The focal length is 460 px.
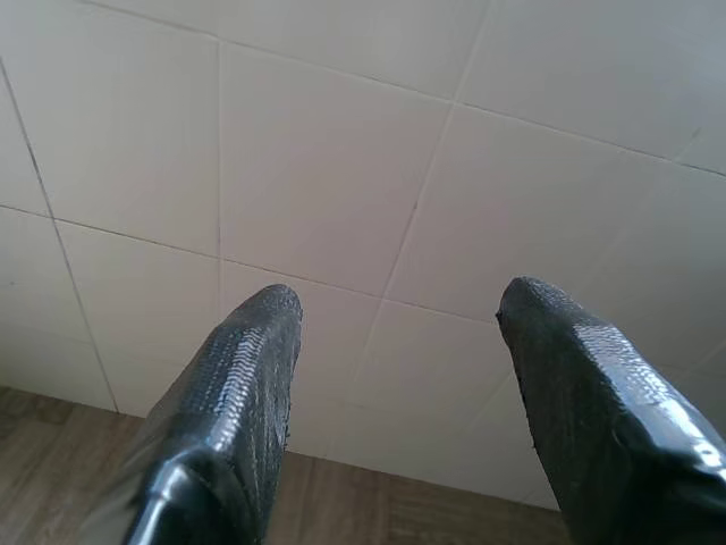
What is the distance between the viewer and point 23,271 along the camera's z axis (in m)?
0.597

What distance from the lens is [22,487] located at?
2.275ft

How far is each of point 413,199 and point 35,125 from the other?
14.59 inches

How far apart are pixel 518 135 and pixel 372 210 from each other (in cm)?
14.8

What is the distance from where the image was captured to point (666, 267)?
0.438 metres

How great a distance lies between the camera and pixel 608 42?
32.0 centimetres

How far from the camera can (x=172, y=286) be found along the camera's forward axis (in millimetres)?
570

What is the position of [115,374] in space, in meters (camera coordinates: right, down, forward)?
(-0.398, 0.178, 0.740)

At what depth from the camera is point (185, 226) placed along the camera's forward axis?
50.0cm

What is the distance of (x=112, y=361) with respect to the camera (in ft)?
2.349

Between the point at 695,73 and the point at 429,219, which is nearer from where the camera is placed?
the point at 695,73

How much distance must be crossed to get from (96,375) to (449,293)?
1.992 feet

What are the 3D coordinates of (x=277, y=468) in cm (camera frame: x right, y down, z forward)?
(-1.4, 3.4, 7.5)

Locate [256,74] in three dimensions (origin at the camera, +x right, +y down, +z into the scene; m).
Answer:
(-0.085, -0.155, 0.374)

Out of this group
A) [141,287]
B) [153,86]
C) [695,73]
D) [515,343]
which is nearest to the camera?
[515,343]

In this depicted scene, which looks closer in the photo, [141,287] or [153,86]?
[153,86]

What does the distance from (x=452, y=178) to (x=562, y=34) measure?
137mm

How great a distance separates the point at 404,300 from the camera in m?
0.521

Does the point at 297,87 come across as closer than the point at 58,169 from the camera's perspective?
Yes

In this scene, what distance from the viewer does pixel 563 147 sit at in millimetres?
376

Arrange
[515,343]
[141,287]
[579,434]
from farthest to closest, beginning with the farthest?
[141,287]
[515,343]
[579,434]

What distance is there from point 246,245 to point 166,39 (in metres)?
0.213

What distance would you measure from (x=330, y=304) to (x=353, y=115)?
238mm
